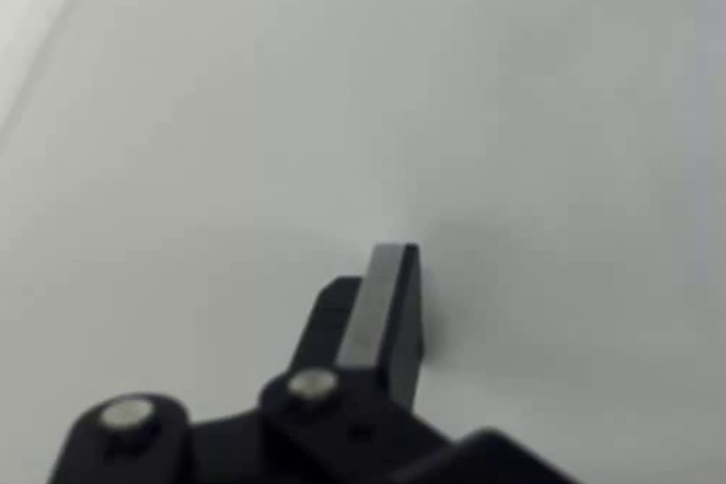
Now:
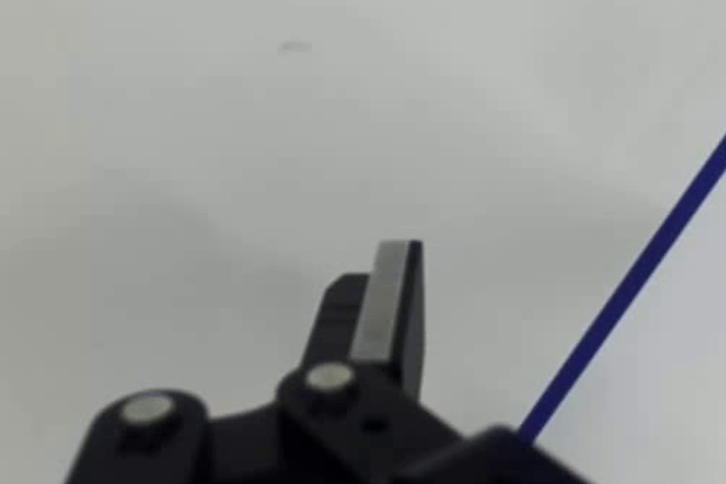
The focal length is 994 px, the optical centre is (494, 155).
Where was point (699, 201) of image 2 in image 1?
out of view
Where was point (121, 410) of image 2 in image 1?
on the gripper
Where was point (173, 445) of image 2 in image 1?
on the gripper
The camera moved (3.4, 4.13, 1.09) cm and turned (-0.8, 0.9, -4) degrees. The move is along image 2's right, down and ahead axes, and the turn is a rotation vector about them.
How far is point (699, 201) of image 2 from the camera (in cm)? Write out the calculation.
In image 1: out of view, so can't triangulate
Depth by eye ≈ 28.0 cm
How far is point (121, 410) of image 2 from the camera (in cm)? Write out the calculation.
In image 1: it moves with the camera, so can't triangulate
Depth by eye ≈ 11.0 cm
